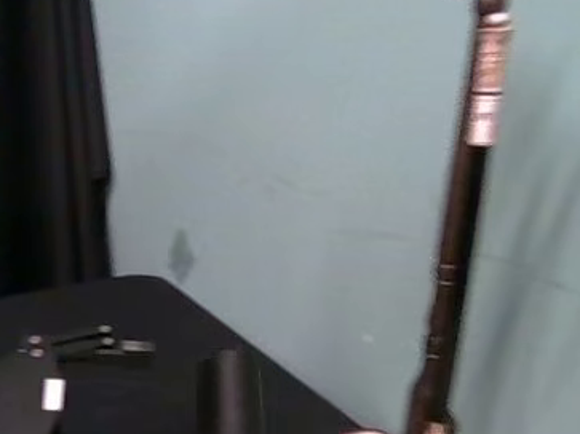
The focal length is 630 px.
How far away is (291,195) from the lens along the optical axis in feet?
1.915

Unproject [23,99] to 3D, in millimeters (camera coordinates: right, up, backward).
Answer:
(-380, 169, -876)

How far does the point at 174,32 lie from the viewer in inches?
28.31

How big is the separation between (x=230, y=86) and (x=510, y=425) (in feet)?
1.324

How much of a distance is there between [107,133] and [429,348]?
0.716m

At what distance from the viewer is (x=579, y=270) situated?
0.374 meters

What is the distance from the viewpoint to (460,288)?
0.993 feet

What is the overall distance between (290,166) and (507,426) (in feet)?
0.928

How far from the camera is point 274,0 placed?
0.570m

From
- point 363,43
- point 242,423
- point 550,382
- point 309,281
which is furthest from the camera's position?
point 309,281

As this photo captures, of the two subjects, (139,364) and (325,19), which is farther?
(325,19)

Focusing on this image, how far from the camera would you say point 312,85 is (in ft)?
1.788

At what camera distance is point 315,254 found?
0.564m

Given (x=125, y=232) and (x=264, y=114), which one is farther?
(x=125, y=232)

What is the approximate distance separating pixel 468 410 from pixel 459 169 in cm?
22.7

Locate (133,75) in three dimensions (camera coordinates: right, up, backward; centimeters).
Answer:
(-20.4, 18.3, -82.0)

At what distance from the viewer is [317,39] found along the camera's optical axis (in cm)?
53.3

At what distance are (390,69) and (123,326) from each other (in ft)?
1.301

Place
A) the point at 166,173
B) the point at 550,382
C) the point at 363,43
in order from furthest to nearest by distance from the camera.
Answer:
the point at 166,173
the point at 363,43
the point at 550,382

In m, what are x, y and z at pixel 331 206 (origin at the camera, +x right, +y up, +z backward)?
(0.033, 0.008, -0.540)

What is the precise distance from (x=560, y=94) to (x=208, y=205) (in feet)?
1.357

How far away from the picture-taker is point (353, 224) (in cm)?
52.0

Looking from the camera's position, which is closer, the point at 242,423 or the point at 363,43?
the point at 242,423
